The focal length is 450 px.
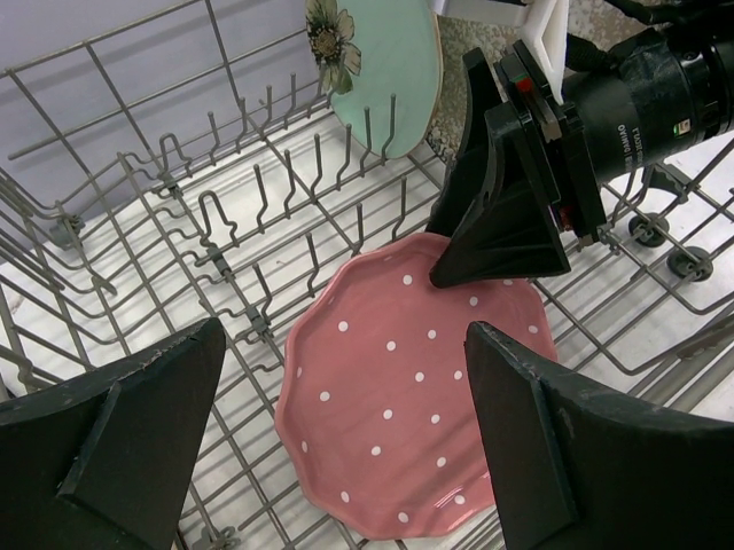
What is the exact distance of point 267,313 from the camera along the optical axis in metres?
0.394

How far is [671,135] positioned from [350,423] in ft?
0.743

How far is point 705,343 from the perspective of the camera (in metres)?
0.252

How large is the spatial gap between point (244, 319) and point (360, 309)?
14.8 centimetres

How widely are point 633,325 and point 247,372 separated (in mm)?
339

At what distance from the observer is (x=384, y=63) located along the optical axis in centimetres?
39.6

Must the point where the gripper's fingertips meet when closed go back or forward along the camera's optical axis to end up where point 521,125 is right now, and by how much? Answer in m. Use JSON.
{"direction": "forward", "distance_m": 0.038}

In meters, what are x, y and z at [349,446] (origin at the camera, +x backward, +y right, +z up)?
(-0.281, -0.006, -0.104)

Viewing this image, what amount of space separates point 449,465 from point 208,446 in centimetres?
18.8

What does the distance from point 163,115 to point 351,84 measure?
7.50 inches

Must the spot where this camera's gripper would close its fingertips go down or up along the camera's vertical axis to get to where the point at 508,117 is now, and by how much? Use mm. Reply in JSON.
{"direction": "up", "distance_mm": 86}

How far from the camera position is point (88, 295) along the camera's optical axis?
16.19 inches

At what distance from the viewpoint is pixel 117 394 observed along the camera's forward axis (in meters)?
0.086

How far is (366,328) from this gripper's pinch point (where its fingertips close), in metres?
0.132

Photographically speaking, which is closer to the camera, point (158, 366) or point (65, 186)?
point (158, 366)

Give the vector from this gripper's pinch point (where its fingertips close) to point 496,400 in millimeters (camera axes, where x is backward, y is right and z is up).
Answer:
(34, 41, -14)

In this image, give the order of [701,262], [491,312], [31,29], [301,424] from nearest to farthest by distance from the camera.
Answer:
[301,424] → [491,312] → [31,29] → [701,262]

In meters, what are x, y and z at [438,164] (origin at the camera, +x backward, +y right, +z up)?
(-0.452, 0.081, 0.115)

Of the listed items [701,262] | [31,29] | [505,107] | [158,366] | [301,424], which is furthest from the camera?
[701,262]

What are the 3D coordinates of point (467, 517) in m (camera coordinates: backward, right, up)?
(-0.297, 0.073, -0.158)

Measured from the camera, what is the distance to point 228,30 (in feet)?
1.395

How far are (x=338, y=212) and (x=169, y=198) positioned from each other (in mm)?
170

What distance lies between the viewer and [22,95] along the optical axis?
362 mm

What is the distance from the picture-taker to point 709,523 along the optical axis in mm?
50

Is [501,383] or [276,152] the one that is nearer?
[501,383]

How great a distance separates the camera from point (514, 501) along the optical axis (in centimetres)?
10.1

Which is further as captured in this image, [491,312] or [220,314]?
[220,314]
